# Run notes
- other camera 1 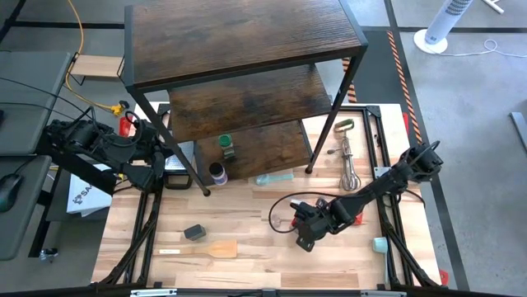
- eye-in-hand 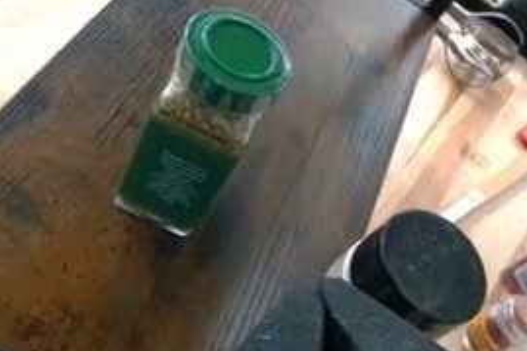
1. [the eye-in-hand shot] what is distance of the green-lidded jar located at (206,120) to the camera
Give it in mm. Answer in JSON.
{"result_mm": 249}
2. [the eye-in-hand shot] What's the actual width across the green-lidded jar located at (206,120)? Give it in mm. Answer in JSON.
{"result_mm": 41}
